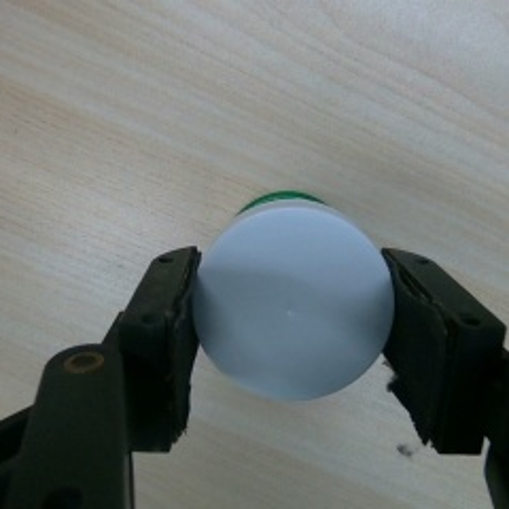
the white cap at pixel x=293, y=302 depth (from camera) = 8.8 cm.
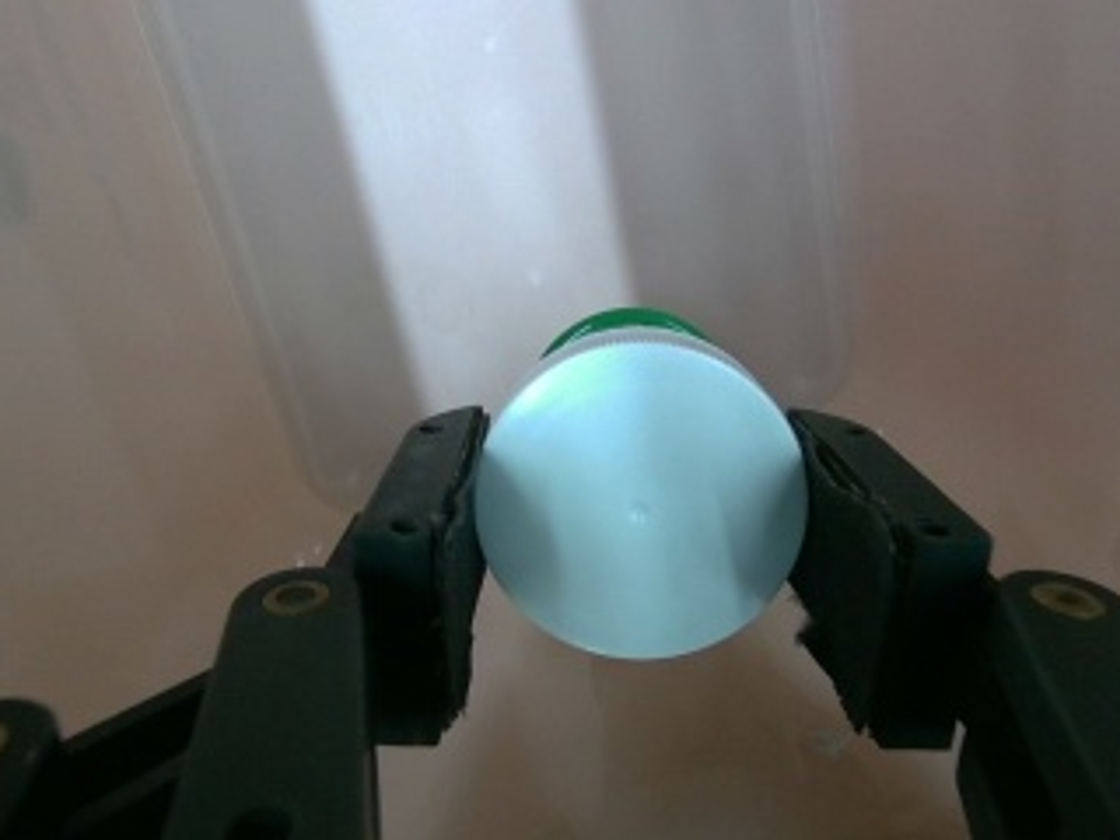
the small bottle at pixel x=638, y=523 depth (from camera) = 9.0 cm.
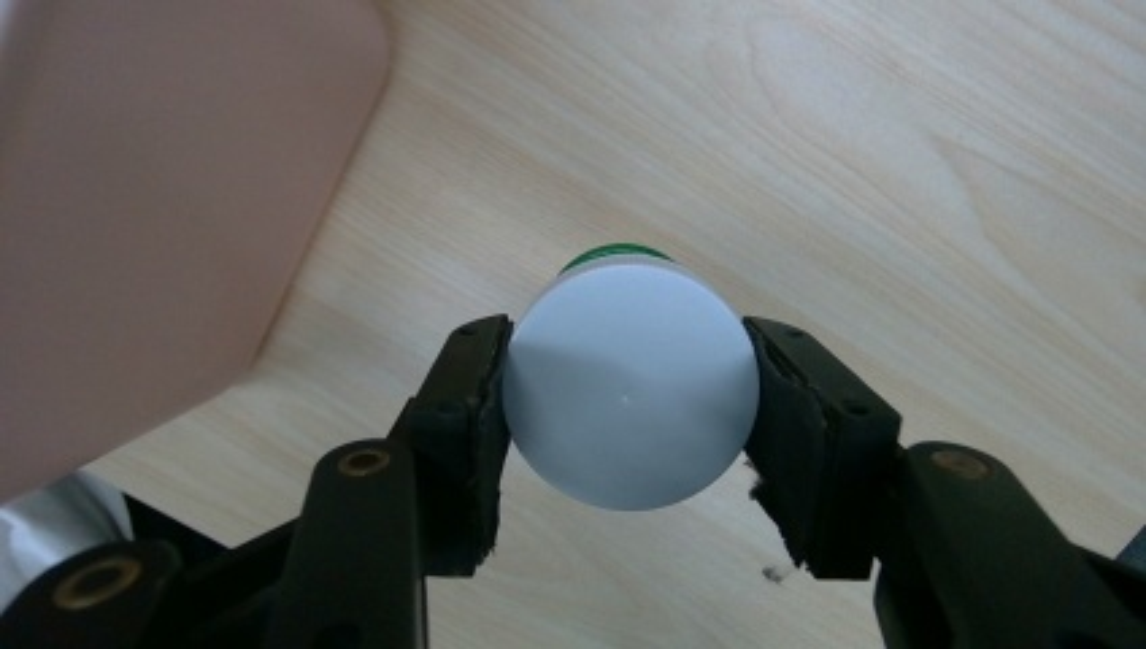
the white-capped bottle at pixel x=628, y=388 depth (from camera) = 8.9 cm.
